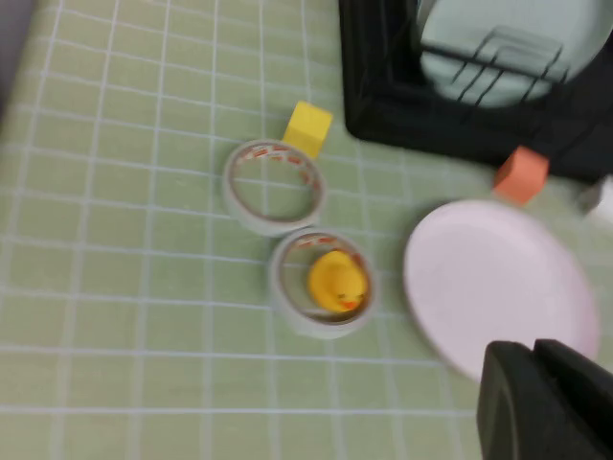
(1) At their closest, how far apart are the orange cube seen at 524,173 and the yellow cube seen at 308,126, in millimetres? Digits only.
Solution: 184
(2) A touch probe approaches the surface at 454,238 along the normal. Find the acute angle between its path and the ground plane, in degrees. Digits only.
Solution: 89
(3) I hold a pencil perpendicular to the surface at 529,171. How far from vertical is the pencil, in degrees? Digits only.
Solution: 2
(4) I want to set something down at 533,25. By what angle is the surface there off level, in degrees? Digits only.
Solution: 82
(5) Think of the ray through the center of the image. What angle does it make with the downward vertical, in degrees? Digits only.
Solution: 35
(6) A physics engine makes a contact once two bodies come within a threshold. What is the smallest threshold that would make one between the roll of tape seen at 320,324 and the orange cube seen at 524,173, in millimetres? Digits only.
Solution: 184
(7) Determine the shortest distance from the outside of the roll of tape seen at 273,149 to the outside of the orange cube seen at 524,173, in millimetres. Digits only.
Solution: 187
